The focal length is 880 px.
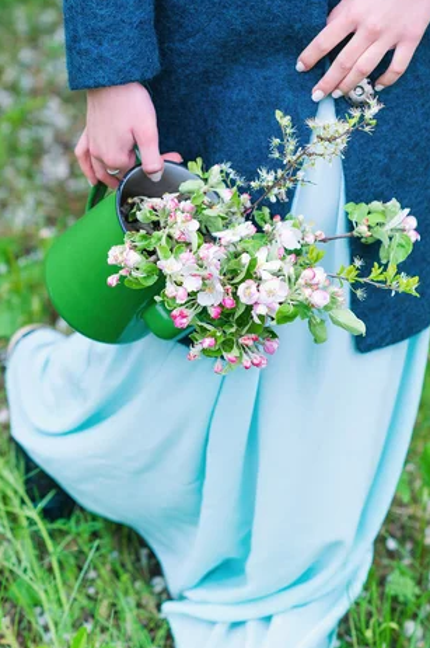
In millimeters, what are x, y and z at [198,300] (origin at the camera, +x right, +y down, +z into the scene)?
(-19, -27, 1016)

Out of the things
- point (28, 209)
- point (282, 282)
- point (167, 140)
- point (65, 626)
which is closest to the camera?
point (282, 282)

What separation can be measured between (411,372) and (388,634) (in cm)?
48

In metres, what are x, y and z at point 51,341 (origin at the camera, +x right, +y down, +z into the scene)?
(-0.34, 0.04, 1.86)

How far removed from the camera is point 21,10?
3.71 meters

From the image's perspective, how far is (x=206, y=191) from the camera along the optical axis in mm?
1121

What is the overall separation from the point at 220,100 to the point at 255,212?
0.20 m

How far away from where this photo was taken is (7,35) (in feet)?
11.7

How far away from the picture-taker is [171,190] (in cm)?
124

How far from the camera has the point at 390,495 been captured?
63.9 inches

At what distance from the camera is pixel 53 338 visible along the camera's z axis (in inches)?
73.8

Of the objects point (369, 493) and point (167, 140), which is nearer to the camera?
point (167, 140)

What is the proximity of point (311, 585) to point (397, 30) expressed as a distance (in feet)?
3.12

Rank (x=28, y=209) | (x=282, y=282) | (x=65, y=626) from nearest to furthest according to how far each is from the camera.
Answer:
(x=282, y=282) < (x=65, y=626) < (x=28, y=209)

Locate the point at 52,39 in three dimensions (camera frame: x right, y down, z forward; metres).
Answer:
(-0.66, -1.14, 3.55)

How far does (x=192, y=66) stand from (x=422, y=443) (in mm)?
1158

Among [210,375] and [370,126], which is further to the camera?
[210,375]

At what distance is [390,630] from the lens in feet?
5.32

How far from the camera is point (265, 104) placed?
1.20 meters

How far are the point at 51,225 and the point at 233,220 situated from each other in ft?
5.35

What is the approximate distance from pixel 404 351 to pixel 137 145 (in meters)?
0.59

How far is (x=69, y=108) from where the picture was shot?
3.24 metres

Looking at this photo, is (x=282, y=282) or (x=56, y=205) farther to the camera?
(x=56, y=205)
